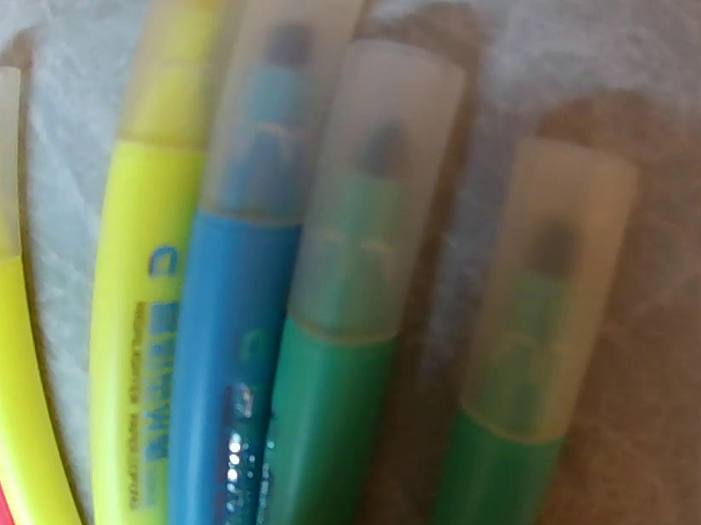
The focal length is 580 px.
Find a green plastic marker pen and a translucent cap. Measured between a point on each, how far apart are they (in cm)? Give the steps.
Green plastic marker pen: at (569, 196), depth ≈ 6.7 cm
Translucent cap: at (392, 114), depth ≈ 6.7 cm
Difference in the image plane ≈ 2.4 cm
Depth difference = 6.7 − 6.7 = 0.0 cm
Straight-line distance = √(difference in the image plane² + depth difference²) = √(2.4² + 0.0²) = 2.4 cm
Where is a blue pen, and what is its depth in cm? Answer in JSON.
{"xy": [305, 0], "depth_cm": 6.7}
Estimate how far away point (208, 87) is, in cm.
6.9
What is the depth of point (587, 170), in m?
0.07
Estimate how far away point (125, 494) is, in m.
0.08
